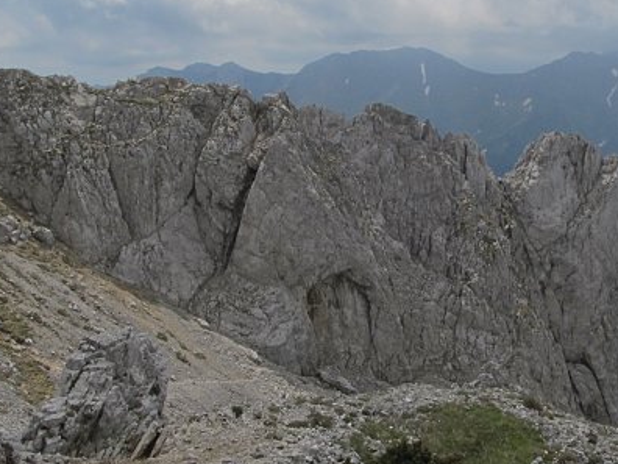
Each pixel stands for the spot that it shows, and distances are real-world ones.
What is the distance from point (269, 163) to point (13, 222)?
23654 millimetres

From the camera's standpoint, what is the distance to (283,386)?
58.0 metres

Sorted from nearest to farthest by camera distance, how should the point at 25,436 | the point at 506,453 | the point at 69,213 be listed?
the point at 25,436, the point at 506,453, the point at 69,213

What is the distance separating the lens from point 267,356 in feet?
234

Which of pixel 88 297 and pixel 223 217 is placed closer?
pixel 88 297

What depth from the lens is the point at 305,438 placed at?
1192 inches

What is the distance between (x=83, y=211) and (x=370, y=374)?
31.4 meters

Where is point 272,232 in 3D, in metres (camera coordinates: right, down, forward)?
(-3.40, -0.01, 74.55)

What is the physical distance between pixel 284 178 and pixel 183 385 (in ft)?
101

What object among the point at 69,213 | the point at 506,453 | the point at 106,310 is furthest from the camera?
the point at 69,213

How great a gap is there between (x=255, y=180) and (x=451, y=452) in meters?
47.2

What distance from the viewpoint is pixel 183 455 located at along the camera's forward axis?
27.6 m

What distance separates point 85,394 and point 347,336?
49.4m

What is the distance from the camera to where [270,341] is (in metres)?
71.8

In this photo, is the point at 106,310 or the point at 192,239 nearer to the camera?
the point at 106,310

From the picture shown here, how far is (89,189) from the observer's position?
70922mm

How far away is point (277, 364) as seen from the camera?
70.1 m

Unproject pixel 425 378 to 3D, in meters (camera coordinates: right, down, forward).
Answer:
(11.94, 15.00, 78.55)

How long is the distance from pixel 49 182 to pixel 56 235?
488 cm

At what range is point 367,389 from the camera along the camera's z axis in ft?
248

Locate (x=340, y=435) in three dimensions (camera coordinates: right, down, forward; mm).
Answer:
(1322, 8118, 31174)

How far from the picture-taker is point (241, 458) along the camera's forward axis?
26986mm

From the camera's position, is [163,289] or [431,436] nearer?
[431,436]
